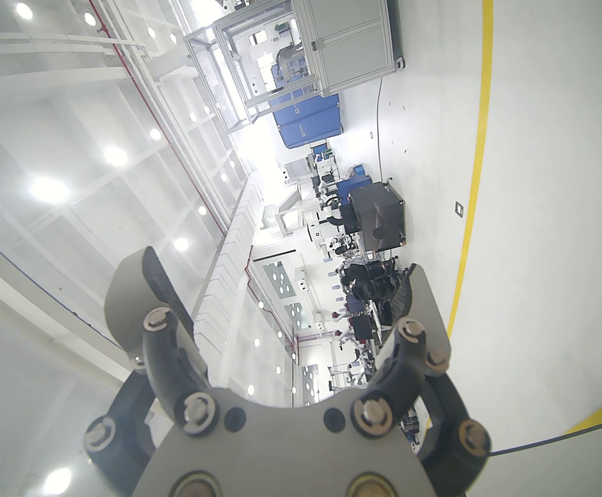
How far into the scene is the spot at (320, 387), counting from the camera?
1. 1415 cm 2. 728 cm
2

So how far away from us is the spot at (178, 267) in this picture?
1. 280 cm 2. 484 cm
2

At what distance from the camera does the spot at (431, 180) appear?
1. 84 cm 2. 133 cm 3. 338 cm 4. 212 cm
4

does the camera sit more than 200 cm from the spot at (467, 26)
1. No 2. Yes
1

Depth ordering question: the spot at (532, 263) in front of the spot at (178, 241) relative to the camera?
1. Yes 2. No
1

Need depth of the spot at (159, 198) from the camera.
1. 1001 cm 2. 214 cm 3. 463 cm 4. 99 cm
3

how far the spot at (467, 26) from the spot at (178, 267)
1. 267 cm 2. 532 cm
2

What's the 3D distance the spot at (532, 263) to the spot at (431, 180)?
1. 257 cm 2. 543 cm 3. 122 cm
3

